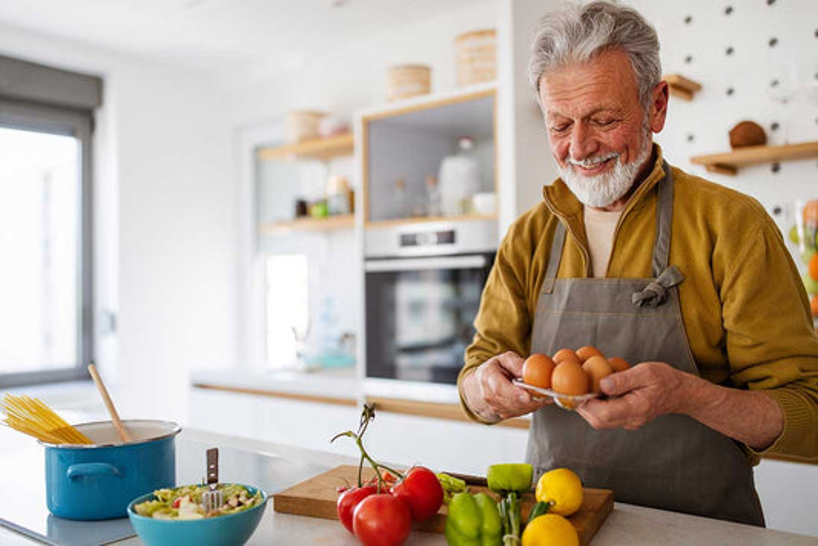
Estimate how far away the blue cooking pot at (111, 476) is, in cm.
109.8
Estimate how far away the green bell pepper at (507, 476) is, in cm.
111.7
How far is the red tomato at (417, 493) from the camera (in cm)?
102.1
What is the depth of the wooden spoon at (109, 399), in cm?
121.7
